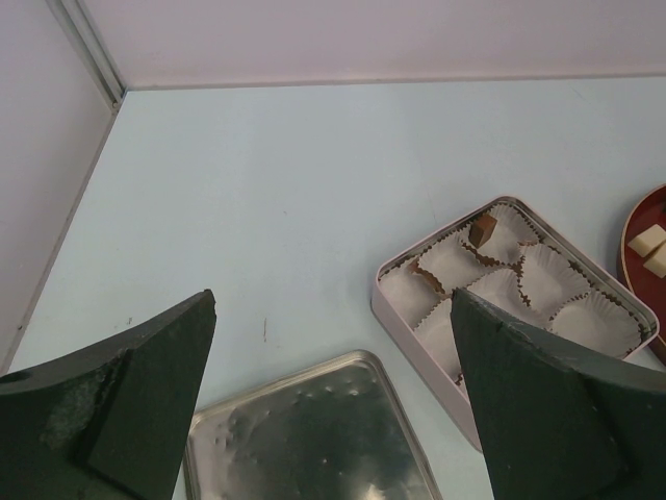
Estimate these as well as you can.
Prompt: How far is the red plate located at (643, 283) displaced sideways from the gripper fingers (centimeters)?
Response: right by 31.4

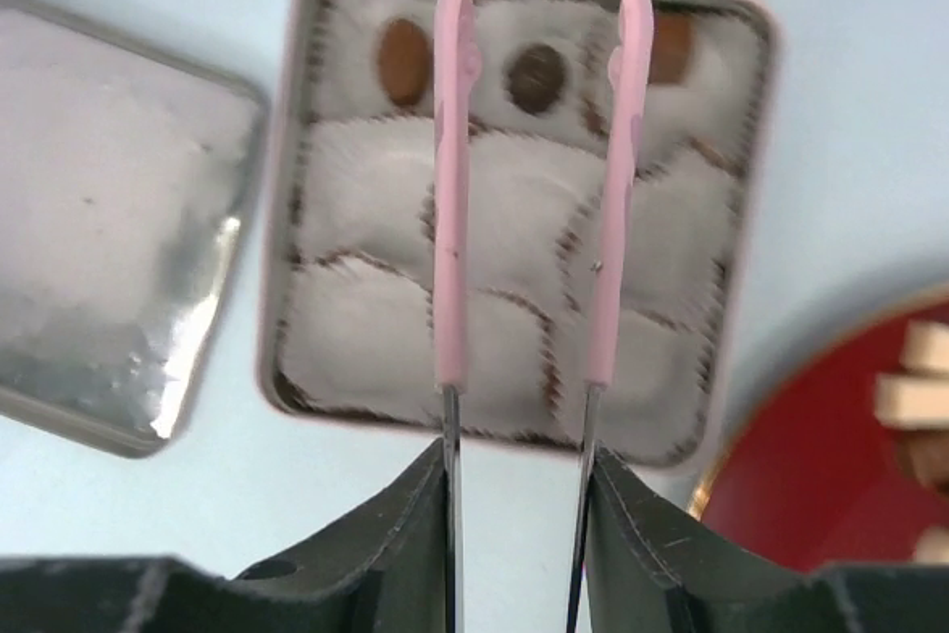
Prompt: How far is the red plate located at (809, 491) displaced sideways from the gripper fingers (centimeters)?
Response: right by 13.5

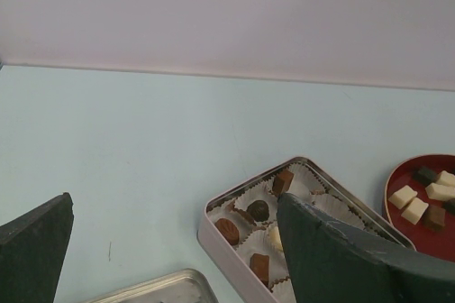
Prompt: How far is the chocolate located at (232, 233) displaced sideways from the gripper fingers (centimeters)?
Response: right by 6.8

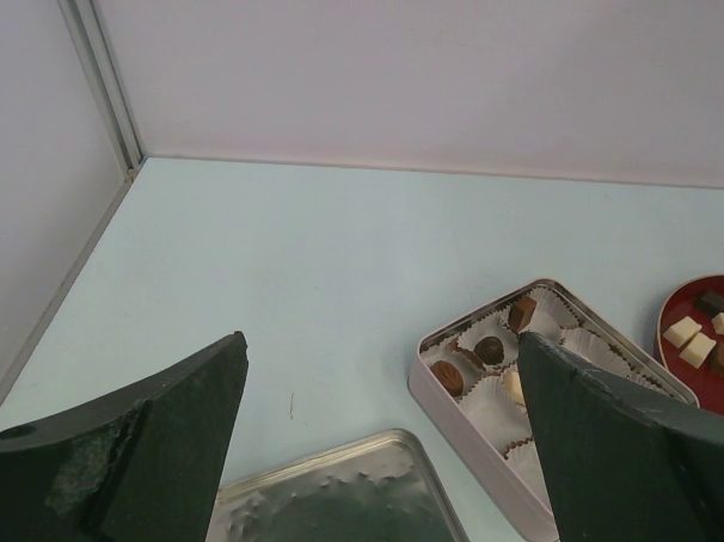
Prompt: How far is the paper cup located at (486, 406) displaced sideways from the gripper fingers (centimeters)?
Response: right by 9.1

